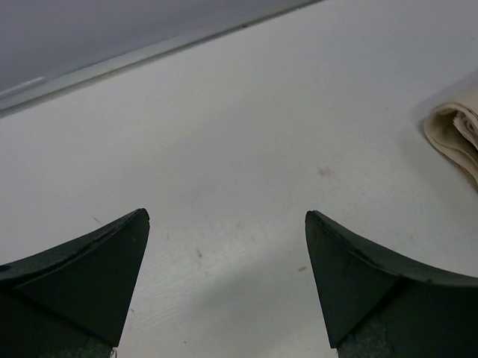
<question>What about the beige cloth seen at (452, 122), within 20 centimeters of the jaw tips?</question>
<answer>no</answer>
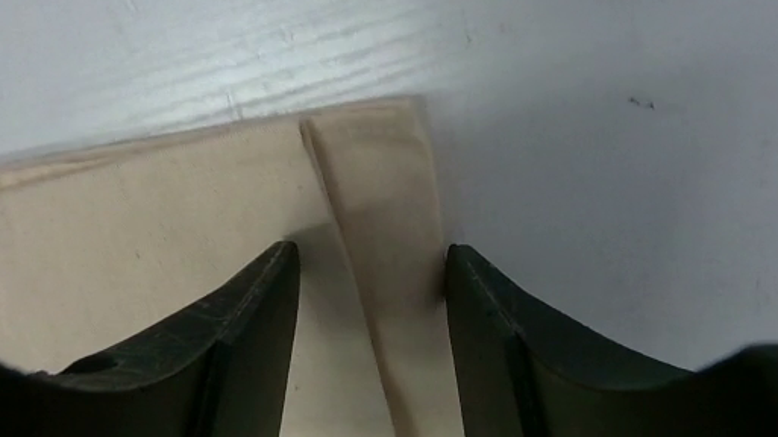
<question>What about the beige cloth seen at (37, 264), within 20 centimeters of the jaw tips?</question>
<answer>yes</answer>
